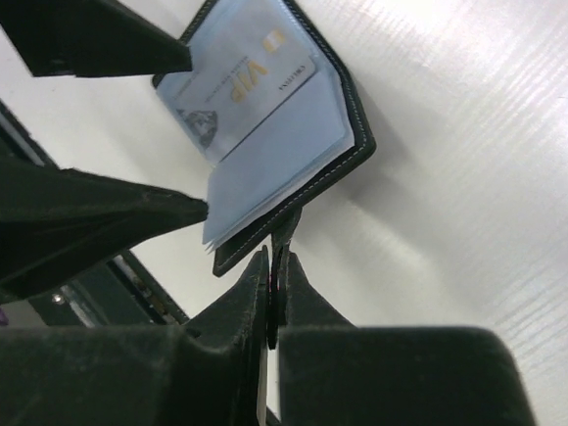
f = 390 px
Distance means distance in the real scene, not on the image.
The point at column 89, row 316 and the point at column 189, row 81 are 24 cm apart.
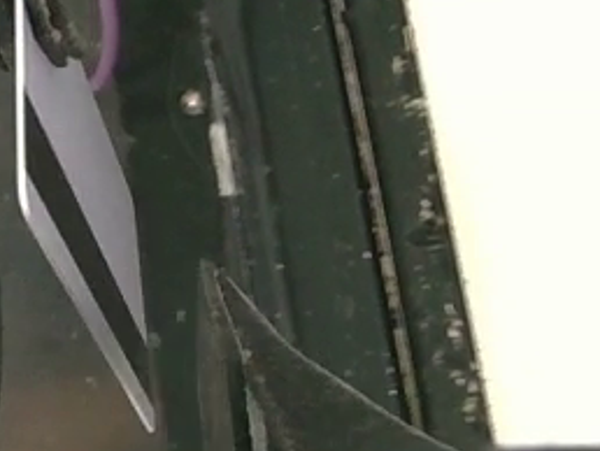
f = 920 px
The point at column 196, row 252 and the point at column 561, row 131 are 17 cm apart.
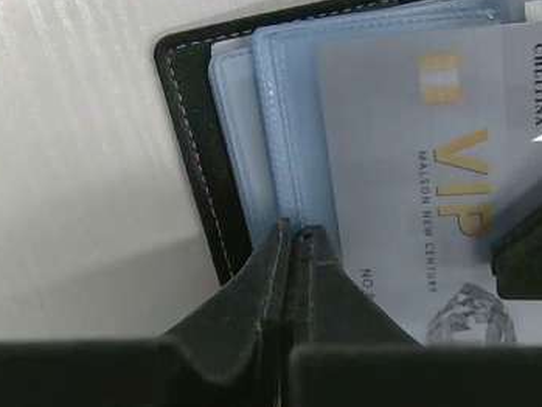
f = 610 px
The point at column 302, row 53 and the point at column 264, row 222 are 4 cm apart.
